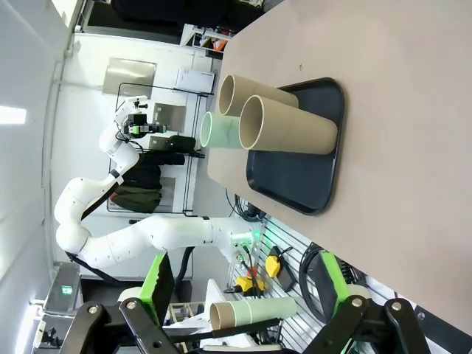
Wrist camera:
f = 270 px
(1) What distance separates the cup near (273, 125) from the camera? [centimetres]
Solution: 37.8 cm
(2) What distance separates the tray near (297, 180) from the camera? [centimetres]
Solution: 54.9 cm
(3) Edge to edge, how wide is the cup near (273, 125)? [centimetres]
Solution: 7.2 cm
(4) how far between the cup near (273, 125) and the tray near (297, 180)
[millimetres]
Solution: 201 mm
